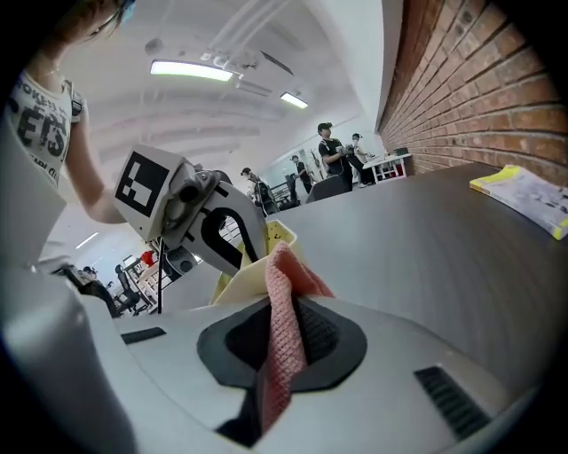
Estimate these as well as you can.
Along the camera's viewing axis, the pink cloth at <289, 265> is 0.104 meters out.
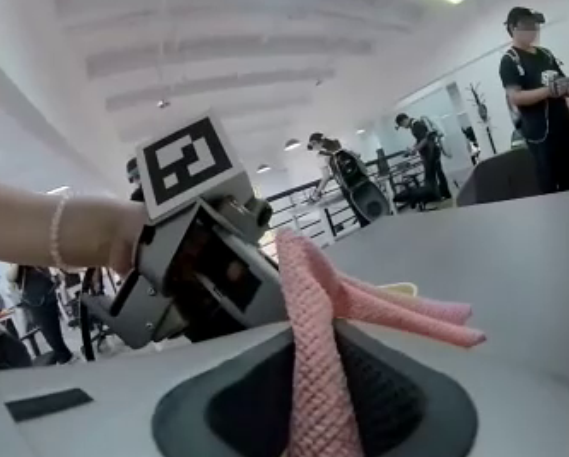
Along the camera's viewing axis, the pink cloth at <306, 322> is 0.093 meters out.
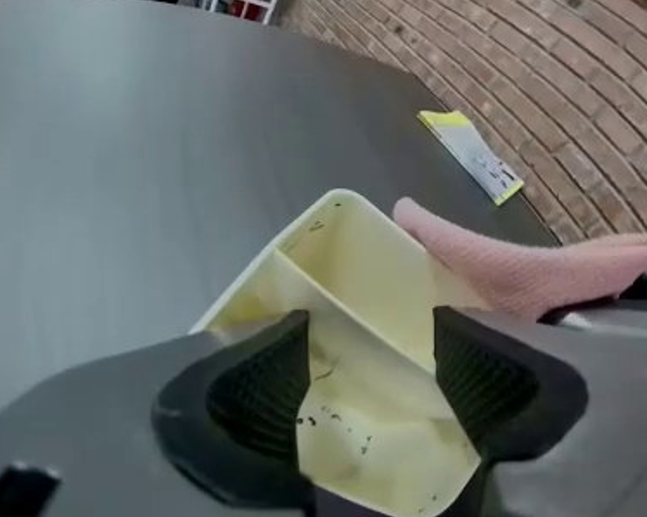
Along the camera's viewing axis, the yellow-green booklet at <473, 153> is 0.479 meters out.
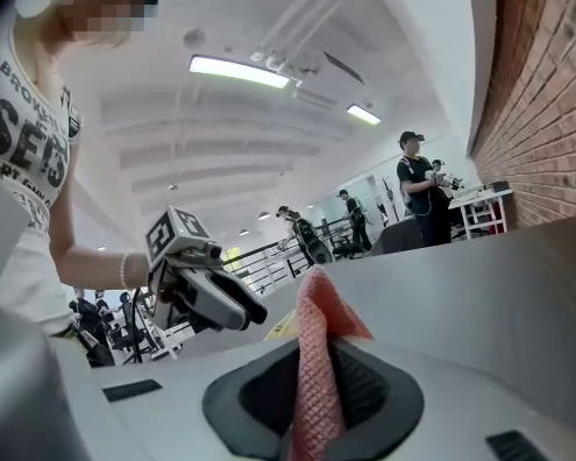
Along the camera's viewing axis, the pink cloth at <317, 293> is 0.101 meters out.
